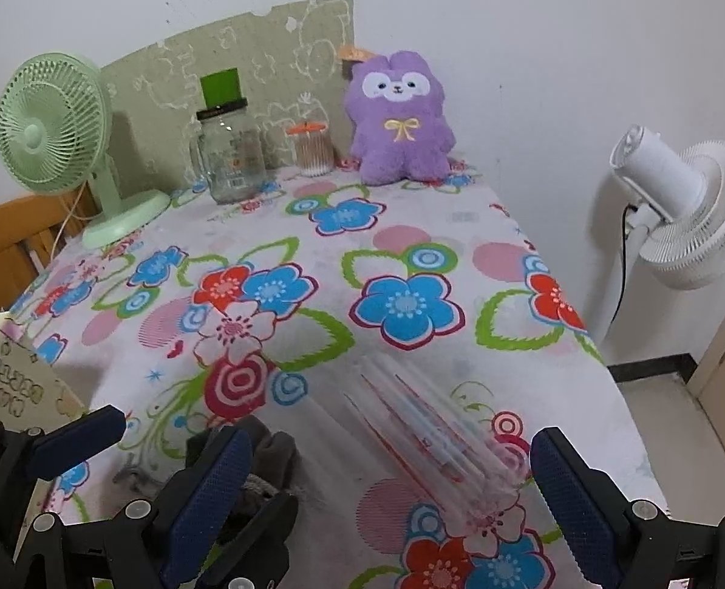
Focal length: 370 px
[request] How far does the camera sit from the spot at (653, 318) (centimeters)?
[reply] 80.6 centimetres
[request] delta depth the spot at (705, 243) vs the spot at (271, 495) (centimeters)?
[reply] 22.4 centimetres
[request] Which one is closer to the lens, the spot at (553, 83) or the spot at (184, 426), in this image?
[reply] the spot at (184, 426)
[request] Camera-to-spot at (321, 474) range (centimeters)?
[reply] 17.0 centimetres
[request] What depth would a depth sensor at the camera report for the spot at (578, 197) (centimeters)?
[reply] 62.2 centimetres
